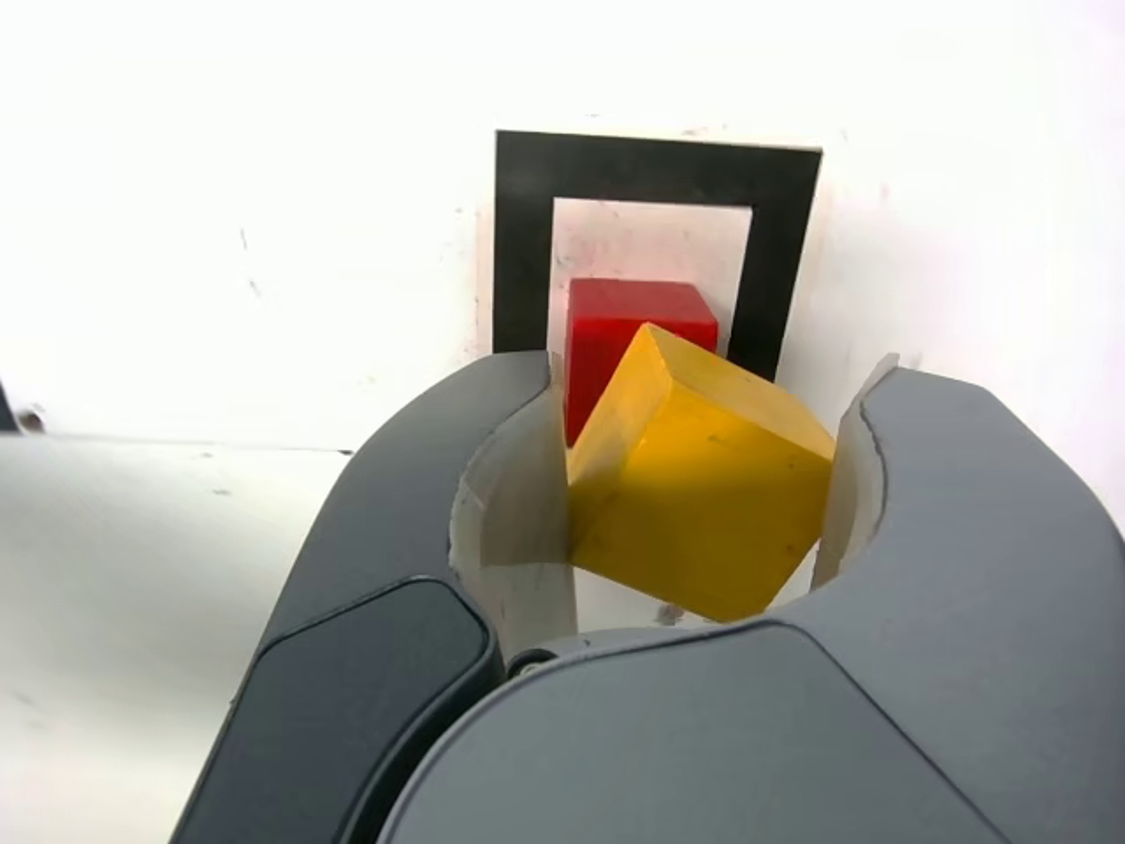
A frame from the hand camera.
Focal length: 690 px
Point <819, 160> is 0 in above the table.
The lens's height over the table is 9 in.
